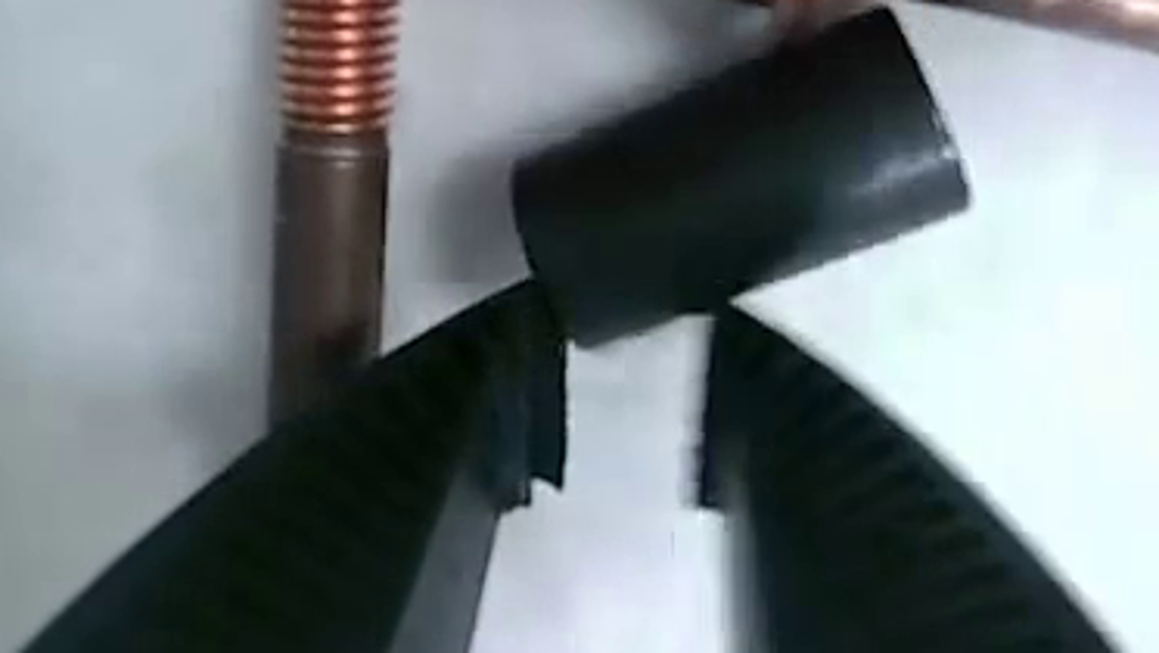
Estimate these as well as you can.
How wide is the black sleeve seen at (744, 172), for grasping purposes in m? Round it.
about 0.02 m
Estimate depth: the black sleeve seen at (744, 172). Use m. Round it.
about 0.12 m
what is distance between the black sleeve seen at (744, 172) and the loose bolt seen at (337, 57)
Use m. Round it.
about 0.04 m
